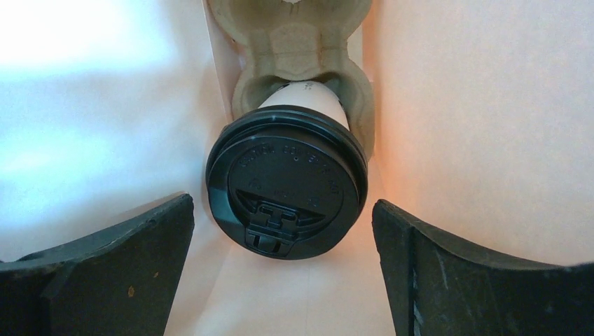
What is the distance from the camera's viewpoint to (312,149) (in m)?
0.134

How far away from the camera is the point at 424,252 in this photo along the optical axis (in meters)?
0.088

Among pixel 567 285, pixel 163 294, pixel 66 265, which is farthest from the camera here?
pixel 163 294

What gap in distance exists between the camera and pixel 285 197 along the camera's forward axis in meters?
0.148

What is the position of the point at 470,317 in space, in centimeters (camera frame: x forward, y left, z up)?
(6.6, -3.9, -3.3)

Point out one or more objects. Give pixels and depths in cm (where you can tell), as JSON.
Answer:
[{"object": "pulp carrier", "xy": [301, 28]}, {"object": "takeout coffee", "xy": [287, 175], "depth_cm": 14.2}]

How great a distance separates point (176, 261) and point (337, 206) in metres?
0.077

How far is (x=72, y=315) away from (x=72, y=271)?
0.034ft

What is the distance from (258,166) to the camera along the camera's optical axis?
14.2 cm

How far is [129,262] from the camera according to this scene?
0.092 meters

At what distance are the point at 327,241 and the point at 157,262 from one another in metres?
0.081

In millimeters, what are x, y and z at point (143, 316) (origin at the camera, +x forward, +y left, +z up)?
(101, 51, -51)

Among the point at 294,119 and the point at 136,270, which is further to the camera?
the point at 294,119

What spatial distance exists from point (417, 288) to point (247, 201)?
88 mm

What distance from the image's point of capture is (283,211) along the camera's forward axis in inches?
5.97

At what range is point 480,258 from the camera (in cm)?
7.3

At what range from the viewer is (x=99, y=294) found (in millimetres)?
78

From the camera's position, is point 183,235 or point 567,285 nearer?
point 567,285
